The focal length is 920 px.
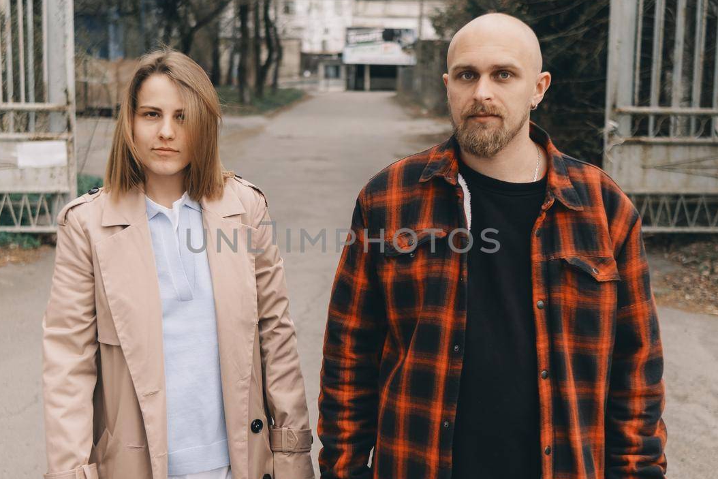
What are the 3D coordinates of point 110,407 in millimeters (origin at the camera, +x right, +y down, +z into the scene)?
(-669, 452, 2453)

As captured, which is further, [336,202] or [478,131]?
[336,202]

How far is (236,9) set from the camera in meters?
35.7

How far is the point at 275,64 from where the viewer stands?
46997mm

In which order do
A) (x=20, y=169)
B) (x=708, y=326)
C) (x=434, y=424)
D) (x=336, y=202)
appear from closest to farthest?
(x=434, y=424) < (x=708, y=326) < (x=20, y=169) < (x=336, y=202)

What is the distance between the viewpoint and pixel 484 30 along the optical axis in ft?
7.50

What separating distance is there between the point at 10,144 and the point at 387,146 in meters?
12.9

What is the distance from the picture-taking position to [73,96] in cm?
928

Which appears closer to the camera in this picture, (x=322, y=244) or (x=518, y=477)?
(x=518, y=477)

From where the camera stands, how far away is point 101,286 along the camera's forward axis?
2.47 metres

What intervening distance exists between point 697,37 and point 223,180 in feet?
24.8

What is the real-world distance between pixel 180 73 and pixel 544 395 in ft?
4.26

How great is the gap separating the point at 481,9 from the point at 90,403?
1372 cm

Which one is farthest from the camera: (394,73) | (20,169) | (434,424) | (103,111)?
(394,73)

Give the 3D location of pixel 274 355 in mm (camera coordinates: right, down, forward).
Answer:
(-243, 335, 2649)

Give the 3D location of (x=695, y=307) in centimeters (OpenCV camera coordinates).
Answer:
(282, 57, 777)

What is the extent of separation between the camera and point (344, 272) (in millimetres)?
2490

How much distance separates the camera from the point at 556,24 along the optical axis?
38.8 ft

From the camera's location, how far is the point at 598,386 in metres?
2.28

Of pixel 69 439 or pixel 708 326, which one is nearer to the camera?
pixel 69 439

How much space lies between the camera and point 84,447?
7.83ft

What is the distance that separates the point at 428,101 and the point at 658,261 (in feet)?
100

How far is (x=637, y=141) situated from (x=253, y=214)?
7.10 m
